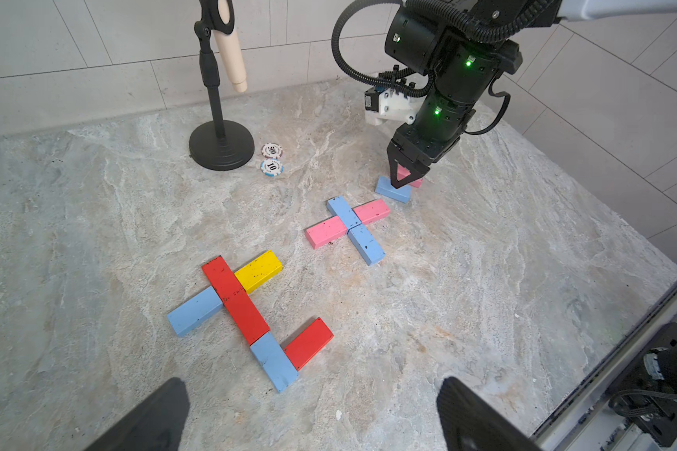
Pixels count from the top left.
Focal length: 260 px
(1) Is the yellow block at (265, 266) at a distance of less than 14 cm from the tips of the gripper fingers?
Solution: No
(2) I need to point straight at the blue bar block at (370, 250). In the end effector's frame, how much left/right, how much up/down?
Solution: 8.7 cm to the right and 11.5 cm down
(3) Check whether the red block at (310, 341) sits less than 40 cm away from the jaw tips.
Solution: Yes
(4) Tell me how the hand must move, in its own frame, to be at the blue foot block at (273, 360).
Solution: 4.7 cm to the left, 17.3 cm down and 15.2 cm forward
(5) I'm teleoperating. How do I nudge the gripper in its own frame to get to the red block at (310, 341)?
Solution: 0.4 cm to the left, 16.9 cm down and 17.3 cm forward
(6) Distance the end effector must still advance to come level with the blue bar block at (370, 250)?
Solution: 29.1 cm
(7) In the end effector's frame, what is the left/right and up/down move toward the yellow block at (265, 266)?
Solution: 6.7 cm to the left and 11.4 cm down
